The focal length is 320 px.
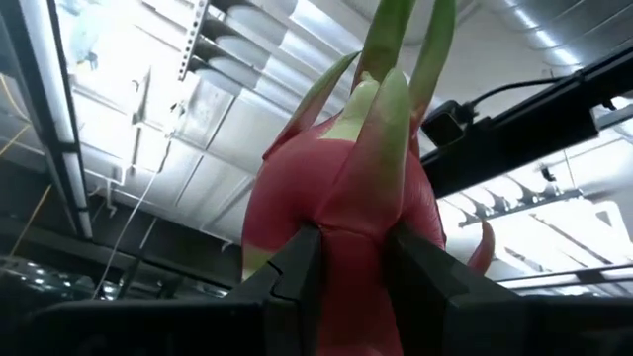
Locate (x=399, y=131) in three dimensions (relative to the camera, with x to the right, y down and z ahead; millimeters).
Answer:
(25, -16, 100)

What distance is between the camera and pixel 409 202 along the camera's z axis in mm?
102

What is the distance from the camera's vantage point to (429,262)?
0.074 meters

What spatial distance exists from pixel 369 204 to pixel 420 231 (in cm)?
2.1

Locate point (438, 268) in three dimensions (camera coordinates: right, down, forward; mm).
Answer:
(26, 19, 70)

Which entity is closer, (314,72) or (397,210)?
(397,210)

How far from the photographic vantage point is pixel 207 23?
4.504 ft

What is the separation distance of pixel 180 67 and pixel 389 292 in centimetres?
175.0

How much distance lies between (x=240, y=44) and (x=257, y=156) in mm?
1658

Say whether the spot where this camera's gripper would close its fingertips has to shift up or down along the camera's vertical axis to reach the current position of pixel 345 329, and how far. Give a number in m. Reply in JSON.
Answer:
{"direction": "down", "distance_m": 0.027}

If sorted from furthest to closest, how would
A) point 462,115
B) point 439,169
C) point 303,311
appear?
1. point 439,169
2. point 462,115
3. point 303,311

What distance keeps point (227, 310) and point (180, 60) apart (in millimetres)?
1756

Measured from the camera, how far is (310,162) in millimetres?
107

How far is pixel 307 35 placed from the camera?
52.25 inches

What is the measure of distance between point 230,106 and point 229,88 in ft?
3.102

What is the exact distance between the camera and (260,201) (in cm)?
11.7

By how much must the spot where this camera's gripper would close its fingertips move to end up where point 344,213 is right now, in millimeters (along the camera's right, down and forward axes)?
(-2, -9, -13)

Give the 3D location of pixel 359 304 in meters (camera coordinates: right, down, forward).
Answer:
(0.012, 0.037, 0.098)

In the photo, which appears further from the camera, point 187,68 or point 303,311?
point 187,68

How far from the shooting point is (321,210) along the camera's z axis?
0.323 feet

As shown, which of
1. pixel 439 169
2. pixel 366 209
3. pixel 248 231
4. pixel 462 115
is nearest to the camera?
pixel 366 209

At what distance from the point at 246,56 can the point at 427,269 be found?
156.8 cm

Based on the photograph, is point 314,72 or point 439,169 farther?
point 314,72

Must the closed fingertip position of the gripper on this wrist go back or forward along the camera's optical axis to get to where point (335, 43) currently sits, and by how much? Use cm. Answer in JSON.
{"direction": "forward", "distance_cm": 121.9}

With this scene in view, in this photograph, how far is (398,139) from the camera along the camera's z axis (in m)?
0.099

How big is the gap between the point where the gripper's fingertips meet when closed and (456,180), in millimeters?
404

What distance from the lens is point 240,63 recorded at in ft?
4.964
